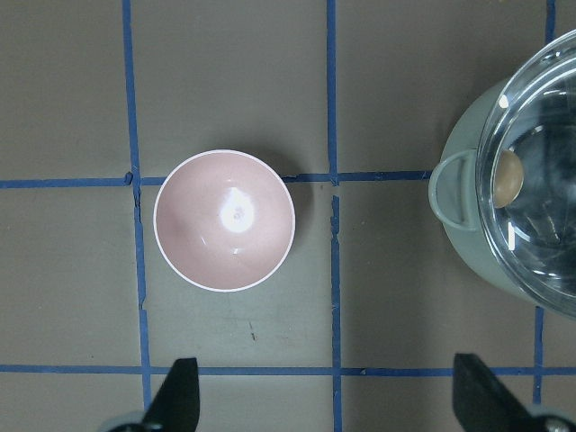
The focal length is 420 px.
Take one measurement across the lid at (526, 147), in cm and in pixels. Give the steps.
Real span ≈ 19.4 cm
Edges: (526, 63), (526, 292)
Span in the image = 292 - 63 = 229 px
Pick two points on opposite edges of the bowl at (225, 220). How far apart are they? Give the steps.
Real span ≈ 14.9 cm
Edges: (224, 150), (224, 291)
Span in the image = 291 - 150 = 141 px
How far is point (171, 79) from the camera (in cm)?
49.2
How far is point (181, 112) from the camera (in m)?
0.49
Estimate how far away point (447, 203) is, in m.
0.39
